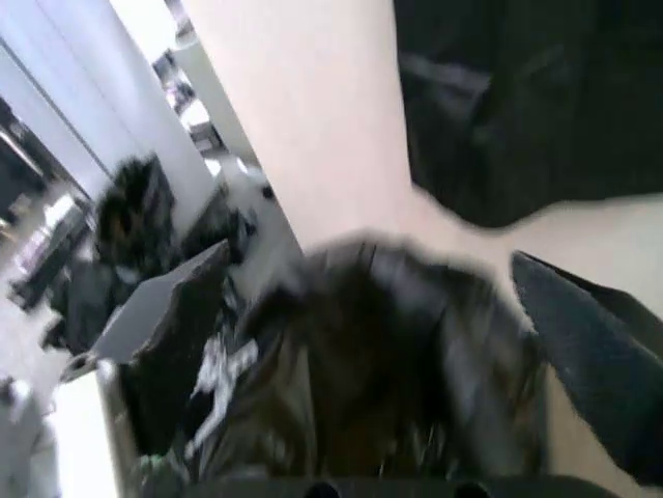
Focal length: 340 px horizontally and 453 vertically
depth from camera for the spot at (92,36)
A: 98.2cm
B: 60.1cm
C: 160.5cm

A

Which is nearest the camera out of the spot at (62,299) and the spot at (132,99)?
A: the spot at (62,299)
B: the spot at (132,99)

A

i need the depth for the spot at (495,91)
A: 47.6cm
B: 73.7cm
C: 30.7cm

C

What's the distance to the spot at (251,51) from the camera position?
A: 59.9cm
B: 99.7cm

A

